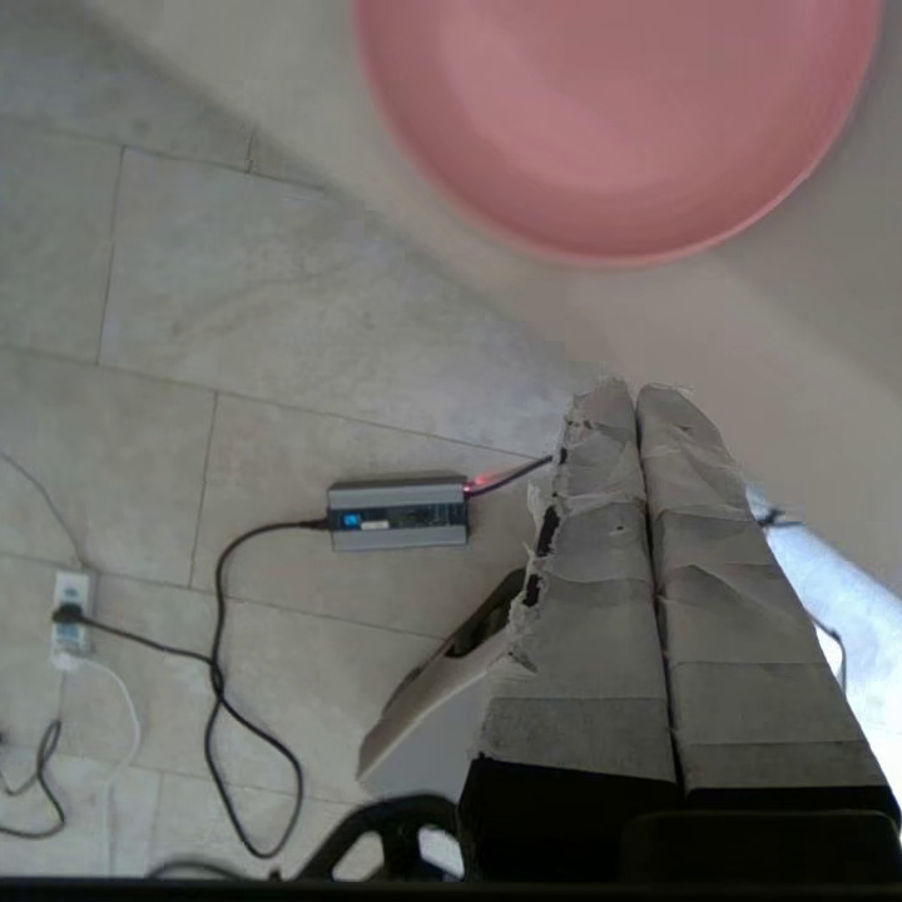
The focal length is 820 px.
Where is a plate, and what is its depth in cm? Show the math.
Position in the image: (616, 118)
Edges: (391, 132), (839, 132)
Apparent span = 839 - 391 = 448 px
True span ≈ 17.2 cm
Depth = focal length * true span / apparent span = 820 * 17.2 / 448 = 31.5 cm
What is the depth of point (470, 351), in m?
1.251
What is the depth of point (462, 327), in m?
1.243
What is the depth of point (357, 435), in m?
1.271
